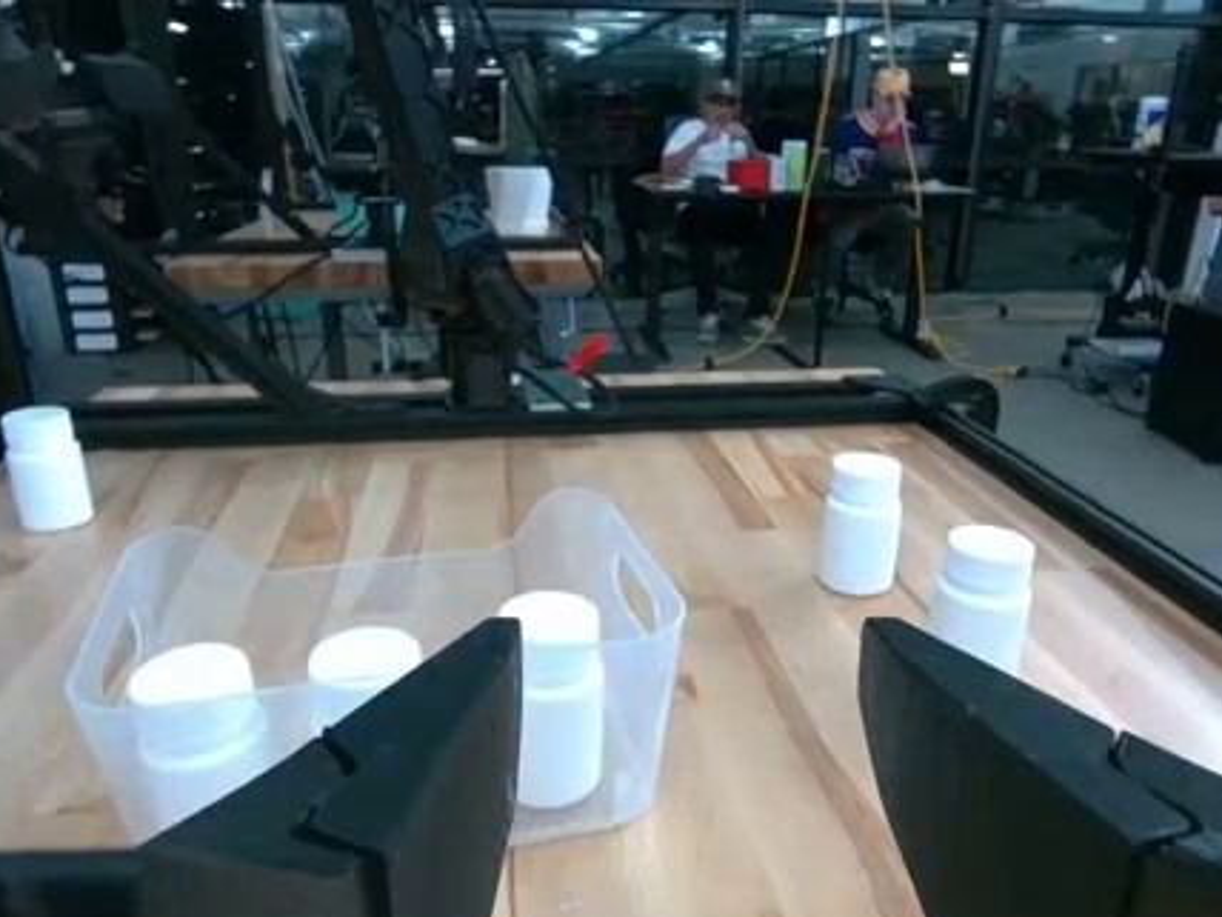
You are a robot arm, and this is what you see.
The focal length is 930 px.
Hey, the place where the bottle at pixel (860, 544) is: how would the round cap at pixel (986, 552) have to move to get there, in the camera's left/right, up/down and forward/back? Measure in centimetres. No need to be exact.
3 cm left, 0 cm up, 10 cm forward.
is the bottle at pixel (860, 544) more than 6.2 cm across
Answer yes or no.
No.
